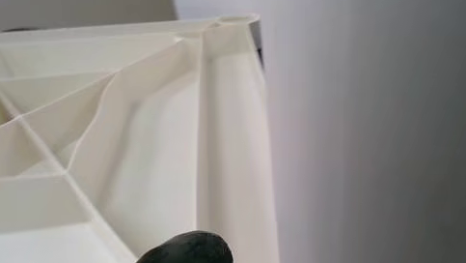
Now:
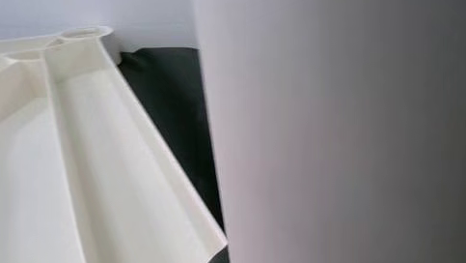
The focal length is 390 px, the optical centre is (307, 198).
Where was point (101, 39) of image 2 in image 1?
[249, 25]
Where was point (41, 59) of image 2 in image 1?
[199, 39]
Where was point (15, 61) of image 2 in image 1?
[180, 39]
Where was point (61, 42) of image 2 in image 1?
[217, 25]
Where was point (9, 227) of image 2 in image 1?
[149, 172]
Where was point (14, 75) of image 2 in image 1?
[178, 51]
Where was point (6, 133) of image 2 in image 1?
[162, 98]
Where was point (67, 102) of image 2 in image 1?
[211, 77]
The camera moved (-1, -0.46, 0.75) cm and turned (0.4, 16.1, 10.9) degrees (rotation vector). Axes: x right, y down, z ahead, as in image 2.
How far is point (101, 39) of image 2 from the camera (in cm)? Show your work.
Same point in image 1: (249, 25)
Lens distortion: small
Without the rotation = (249, 25) rotated by (-0.4, -16.1, -10.9) degrees = (94, 38)
Disparity in x = 94 - 101 = -7 px, too small to triangulate
Depth by eye: about 38.4 cm
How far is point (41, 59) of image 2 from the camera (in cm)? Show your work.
Same point in image 1: (199, 39)
Lens distortion: small
Without the rotation = (199, 39) rotated by (-0.4, -16.1, -10.9) degrees = (34, 58)
Disparity in x = 34 - 41 = -7 px, too small to triangulate
Depth by eye: about 36.1 cm
